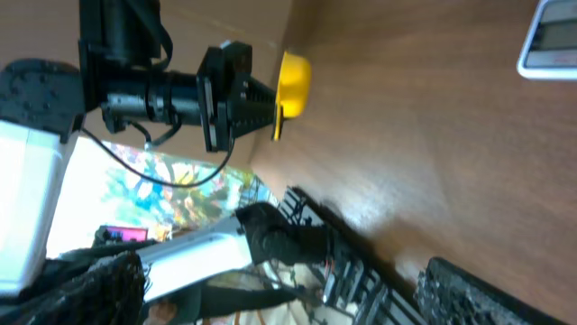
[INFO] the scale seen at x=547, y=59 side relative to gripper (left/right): Right
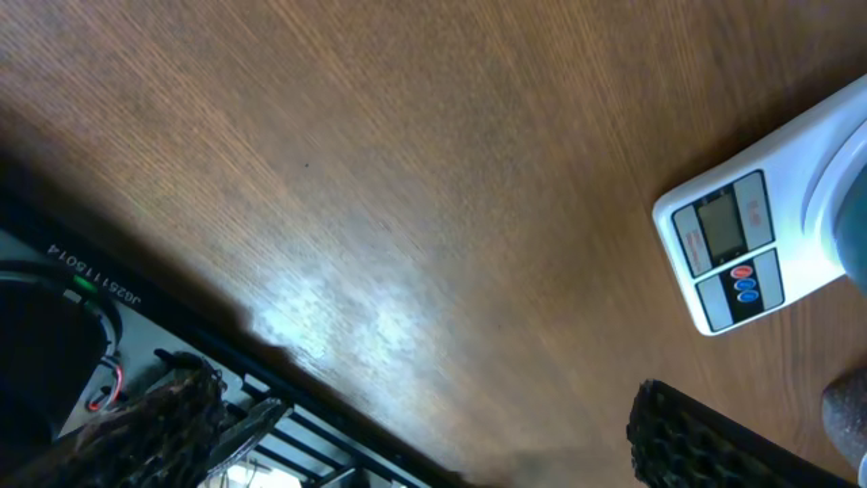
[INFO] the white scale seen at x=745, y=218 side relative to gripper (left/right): Right
